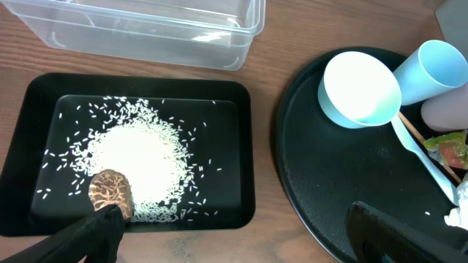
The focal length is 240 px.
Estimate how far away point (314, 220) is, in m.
0.313
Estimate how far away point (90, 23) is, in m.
0.285
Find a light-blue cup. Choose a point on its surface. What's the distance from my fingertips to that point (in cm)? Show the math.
Where the fingertips would meet: at (233, 215), depth ≈ 9.5 cm
Light-blue cup: at (418, 73), depth ≈ 32.3 cm
Forward = object depth - fingertip depth = 32.3 - 9.5 = 22.8 cm
Right of the fingertips ≈ 25.2 cm
Down from the fingertips ≈ -11.4 cm
Total distance = sqrt(forward^2 + right^2 + down^2) = sqrt(22.8^2 + 25.2^2 + (-11.4)^2) = 35.8 cm
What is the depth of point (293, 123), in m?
0.355
